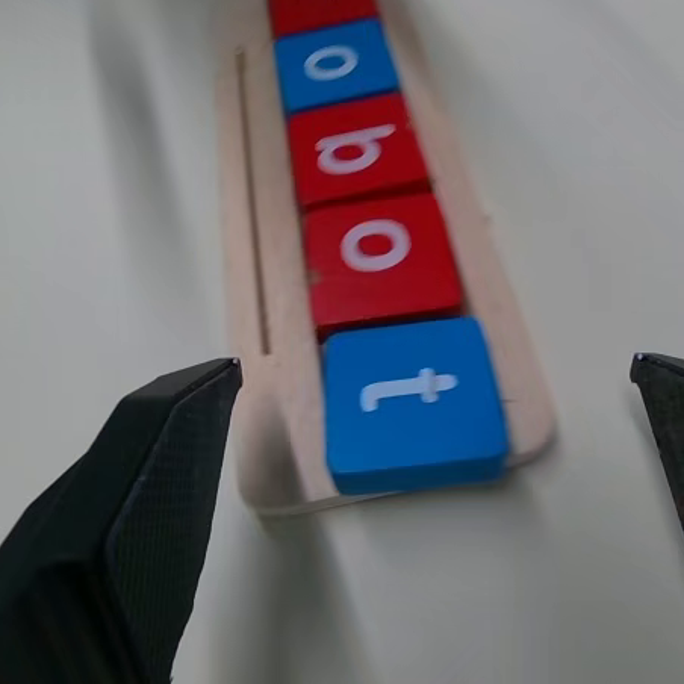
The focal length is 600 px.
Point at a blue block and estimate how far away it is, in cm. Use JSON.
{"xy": [415, 422], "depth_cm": 10.5}
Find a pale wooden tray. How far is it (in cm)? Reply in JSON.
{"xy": [277, 418], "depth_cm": 12.1}
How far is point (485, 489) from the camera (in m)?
0.11
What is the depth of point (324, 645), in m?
0.10
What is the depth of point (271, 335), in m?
0.13
